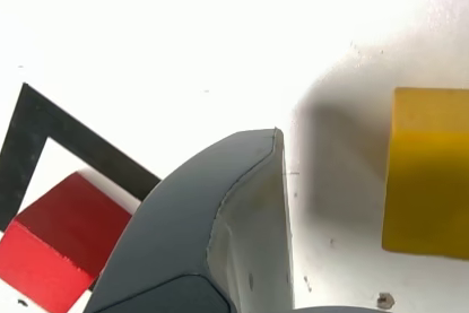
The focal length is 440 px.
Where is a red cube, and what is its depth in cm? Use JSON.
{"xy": [53, 250], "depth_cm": 17.7}
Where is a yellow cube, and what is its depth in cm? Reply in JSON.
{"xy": [468, 148], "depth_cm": 11.5}
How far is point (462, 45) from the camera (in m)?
0.14
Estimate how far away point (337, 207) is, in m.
0.18
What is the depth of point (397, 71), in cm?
15.0
